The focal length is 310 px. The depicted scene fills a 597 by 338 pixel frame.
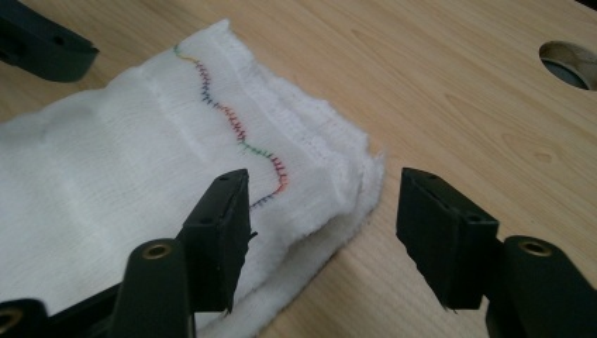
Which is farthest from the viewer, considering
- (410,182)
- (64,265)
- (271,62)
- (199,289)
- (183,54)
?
(271,62)

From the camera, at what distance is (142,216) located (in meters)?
0.121

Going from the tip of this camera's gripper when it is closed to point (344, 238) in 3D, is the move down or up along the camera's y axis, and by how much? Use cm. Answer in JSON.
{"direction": "down", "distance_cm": 2.4}

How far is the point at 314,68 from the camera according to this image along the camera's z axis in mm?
187

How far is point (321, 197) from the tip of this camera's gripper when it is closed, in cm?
2.0

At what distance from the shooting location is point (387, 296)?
12.5cm

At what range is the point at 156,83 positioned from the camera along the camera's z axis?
14.9 cm

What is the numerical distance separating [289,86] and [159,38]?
8.8cm

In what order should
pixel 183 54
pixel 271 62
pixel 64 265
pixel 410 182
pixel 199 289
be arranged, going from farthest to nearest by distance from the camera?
1. pixel 271 62
2. pixel 183 54
3. pixel 64 265
4. pixel 410 182
5. pixel 199 289

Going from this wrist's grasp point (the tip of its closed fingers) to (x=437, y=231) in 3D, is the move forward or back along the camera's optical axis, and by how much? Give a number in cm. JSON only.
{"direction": "back", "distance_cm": 3.5}

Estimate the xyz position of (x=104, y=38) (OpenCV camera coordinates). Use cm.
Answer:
(-11.6, -7.8, 18.3)

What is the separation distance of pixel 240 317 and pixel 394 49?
0.183 metres

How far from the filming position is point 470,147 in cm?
16.8

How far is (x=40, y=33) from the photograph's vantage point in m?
0.102

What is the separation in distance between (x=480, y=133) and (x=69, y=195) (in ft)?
0.678

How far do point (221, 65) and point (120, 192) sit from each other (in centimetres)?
7.8

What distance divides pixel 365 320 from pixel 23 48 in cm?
15.9

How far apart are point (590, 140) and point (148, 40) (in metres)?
0.270

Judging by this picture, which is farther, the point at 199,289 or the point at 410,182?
the point at 410,182

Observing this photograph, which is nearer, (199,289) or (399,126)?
(199,289)

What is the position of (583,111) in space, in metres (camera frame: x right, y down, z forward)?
(0.178, -0.035, 0.190)

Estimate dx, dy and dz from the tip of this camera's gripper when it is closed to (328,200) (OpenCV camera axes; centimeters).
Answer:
(0.4, 0.7, 1.9)

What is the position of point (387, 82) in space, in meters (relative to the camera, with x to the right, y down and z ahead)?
(0.055, -0.053, 0.187)

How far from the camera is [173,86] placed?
14.8cm

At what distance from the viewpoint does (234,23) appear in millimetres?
201

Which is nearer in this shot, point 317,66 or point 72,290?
point 72,290

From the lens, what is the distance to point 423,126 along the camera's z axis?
0.564 feet
